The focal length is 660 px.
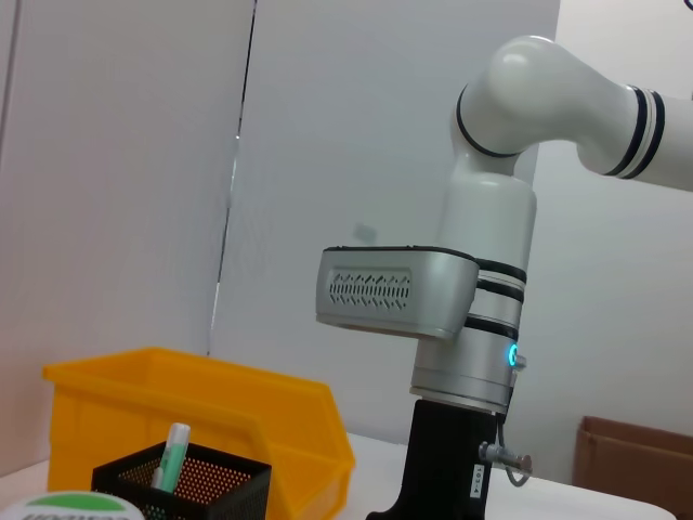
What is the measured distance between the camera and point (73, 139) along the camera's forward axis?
0.613 m

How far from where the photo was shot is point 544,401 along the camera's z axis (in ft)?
8.675

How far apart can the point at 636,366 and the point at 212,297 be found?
84.35 inches

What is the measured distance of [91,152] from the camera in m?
0.640

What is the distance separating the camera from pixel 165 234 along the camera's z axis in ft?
2.554

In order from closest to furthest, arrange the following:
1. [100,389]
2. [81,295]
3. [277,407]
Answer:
[100,389], [277,407], [81,295]

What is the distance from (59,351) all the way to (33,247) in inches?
4.30

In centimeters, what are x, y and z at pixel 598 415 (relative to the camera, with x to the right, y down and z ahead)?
(100.7, 59.3, 258.9)

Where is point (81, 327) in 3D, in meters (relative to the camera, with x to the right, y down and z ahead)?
(-0.255, 0.064, 0.660)

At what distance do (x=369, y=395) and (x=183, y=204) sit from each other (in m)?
0.342

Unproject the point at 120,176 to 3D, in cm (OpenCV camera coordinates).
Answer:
(-22.6, -9.0, 68.7)

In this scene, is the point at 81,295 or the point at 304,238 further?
the point at 304,238

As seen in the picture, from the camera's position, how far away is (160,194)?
0.759 meters

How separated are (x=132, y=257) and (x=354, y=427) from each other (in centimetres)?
36.0

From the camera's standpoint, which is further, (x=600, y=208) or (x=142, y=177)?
(x=600, y=208)

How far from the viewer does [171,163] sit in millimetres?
772

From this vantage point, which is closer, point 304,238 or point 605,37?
point 304,238

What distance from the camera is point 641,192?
255.8 centimetres

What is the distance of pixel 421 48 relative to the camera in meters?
0.846

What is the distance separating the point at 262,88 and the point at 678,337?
2212 millimetres

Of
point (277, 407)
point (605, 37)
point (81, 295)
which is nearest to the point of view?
point (277, 407)

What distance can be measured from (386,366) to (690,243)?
6.907 feet

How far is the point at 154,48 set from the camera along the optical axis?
2.338 ft
